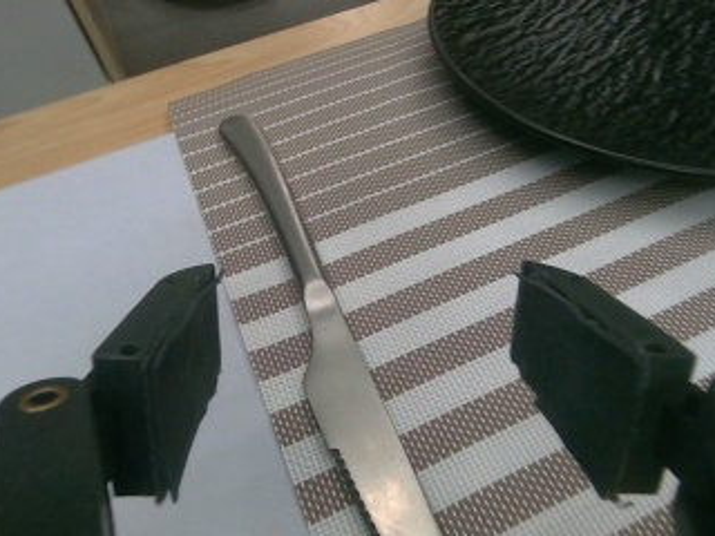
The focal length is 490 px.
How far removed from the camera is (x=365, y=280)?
177 mm

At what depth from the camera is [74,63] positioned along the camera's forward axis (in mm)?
1079

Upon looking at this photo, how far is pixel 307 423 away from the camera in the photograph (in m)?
0.148

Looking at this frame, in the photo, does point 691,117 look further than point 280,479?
Yes

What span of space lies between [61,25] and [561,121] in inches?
47.16

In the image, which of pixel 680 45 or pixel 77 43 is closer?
pixel 680 45

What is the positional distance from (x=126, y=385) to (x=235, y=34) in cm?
156.3

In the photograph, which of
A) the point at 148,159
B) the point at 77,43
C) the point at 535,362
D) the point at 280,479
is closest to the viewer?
the point at 535,362

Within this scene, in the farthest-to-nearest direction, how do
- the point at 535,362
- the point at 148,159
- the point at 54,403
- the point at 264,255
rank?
1. the point at 148,159
2. the point at 264,255
3. the point at 535,362
4. the point at 54,403

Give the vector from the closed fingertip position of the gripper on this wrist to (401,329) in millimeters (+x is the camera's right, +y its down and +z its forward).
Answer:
(14, 13, 51)

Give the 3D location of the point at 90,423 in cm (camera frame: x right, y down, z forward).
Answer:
(-3.3, 1.9, 5.8)

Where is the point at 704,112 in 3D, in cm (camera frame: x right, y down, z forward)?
(13.9, -6.3, 20.6)

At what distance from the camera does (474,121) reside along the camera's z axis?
0.224 metres

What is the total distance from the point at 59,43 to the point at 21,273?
1.127 meters

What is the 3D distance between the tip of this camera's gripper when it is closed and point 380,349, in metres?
0.052

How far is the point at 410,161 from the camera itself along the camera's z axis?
0.694ft

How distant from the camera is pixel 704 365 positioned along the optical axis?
155 millimetres

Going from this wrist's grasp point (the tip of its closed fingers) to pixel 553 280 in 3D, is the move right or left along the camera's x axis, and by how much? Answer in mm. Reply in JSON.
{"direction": "right", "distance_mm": 36}

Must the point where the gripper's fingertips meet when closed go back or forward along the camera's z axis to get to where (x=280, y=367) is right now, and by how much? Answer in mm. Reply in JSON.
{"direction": "forward", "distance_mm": 44}

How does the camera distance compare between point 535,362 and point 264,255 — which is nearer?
point 535,362

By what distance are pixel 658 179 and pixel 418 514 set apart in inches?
6.21

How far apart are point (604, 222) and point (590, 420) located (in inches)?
5.02

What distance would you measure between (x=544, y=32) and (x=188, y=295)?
0.233 meters

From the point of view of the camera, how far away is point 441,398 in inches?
5.95

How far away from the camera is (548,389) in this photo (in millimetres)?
92

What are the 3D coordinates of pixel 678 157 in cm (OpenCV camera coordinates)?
(11.2, -3.9, 17.9)

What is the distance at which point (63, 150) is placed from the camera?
0.840 feet
